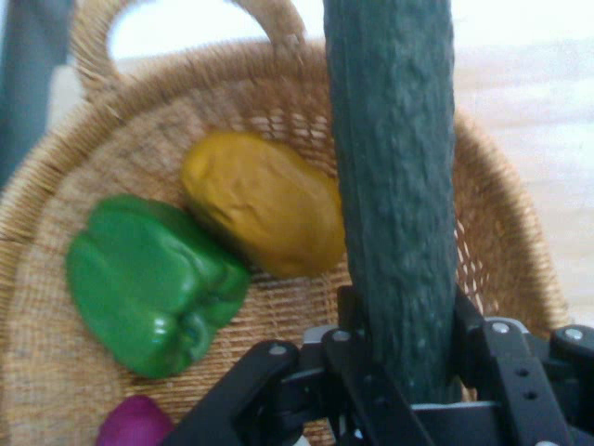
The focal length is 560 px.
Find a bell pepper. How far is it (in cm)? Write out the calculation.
Position in the image: (148, 279)
Endpoints: (80, 232), (214, 335)
Apparent size = √((214 - 80)² + (335 - 232)²) = 169 px
True size ≈ 8.1 cm
Distance = focal length · true size / apparent size = 560 · 8.1 / 169 = 26.8 cm
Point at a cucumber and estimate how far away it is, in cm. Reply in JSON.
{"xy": [395, 185], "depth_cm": 13.7}
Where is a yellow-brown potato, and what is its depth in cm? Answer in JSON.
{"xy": [259, 203], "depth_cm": 25.6}
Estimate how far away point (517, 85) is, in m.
0.305
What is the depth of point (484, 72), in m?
0.311
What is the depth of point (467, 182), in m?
0.246
